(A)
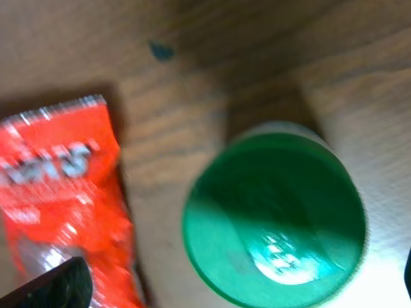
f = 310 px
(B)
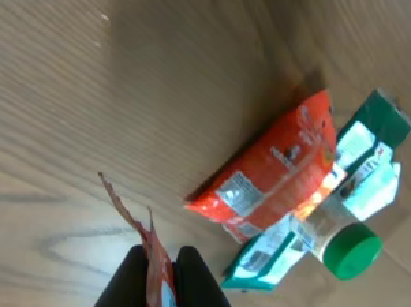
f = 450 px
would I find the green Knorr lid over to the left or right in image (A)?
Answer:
Right.
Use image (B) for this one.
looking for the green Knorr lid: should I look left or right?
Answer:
Right.
